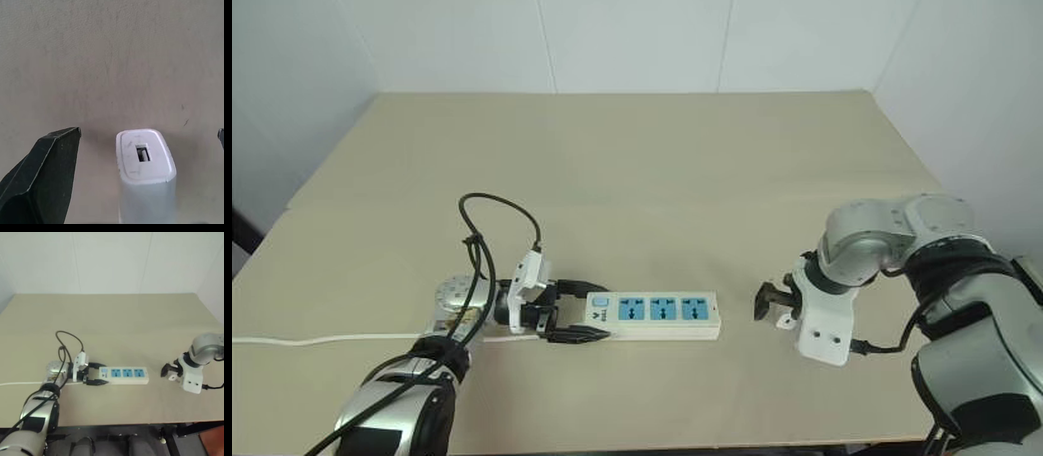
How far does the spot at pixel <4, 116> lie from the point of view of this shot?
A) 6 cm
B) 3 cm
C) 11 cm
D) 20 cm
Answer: C
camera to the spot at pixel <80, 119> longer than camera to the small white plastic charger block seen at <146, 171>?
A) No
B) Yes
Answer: B
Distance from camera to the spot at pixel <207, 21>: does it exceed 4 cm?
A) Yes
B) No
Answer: A
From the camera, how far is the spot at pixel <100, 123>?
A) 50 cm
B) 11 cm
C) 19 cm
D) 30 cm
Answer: B
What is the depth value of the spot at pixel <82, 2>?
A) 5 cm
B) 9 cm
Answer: B
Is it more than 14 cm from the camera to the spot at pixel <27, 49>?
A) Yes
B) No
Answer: B
